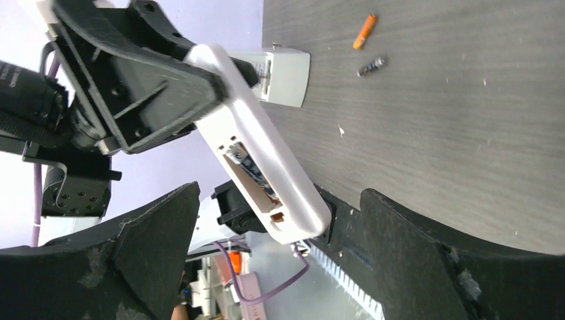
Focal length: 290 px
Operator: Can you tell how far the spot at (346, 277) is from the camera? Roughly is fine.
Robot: I'd estimate 42 cm.
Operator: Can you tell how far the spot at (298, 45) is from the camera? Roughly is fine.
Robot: I'd estimate 51 cm.
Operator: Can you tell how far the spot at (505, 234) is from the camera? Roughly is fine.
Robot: I'd estimate 23 cm.
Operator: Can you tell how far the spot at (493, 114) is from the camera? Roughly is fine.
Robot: I'd estimate 24 cm.
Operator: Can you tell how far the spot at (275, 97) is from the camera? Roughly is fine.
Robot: I'd estimate 49 cm.
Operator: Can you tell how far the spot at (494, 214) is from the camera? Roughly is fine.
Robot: I'd estimate 24 cm.
